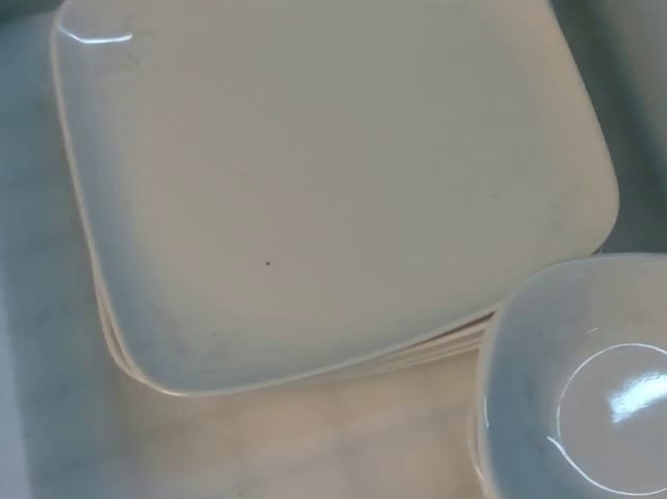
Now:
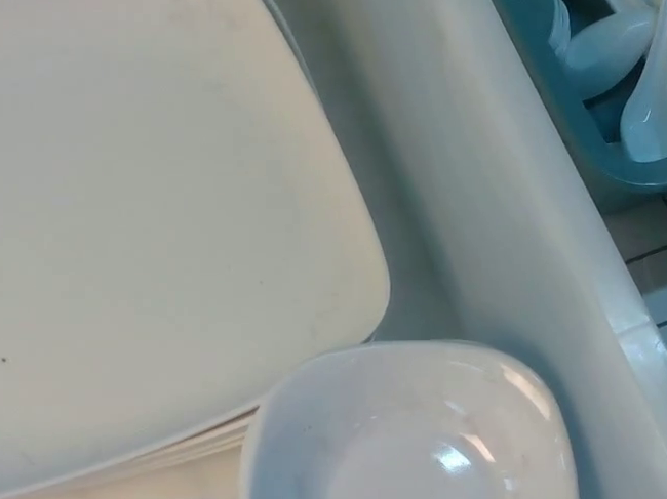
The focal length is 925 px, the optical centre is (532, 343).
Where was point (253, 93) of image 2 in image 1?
[488, 10]
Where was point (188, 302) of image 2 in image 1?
[425, 213]
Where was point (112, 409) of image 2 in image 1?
[359, 309]
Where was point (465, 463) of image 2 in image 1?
out of view
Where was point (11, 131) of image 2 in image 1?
[271, 50]
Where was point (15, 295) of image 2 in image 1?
[275, 202]
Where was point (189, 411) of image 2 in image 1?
[427, 314]
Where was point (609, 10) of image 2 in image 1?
out of view
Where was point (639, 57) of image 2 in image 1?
out of view
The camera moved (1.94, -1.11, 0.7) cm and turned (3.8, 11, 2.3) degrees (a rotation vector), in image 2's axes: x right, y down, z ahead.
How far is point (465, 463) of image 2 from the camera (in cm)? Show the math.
In image 1: out of view, so can't triangulate
Depth by eye ≈ 38.8 cm
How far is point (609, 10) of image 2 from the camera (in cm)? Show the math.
In image 1: out of view, so can't triangulate
Depth by eye ≈ 56.0 cm
